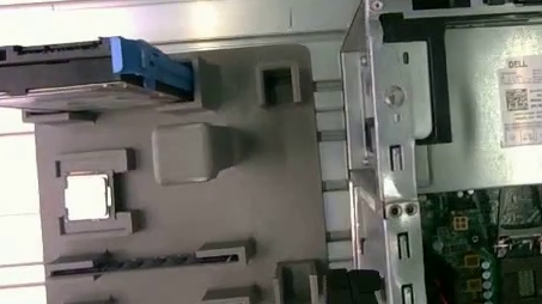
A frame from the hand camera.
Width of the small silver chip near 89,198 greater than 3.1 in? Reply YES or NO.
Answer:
NO.
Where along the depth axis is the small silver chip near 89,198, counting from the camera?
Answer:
Depth: 35.1 cm.
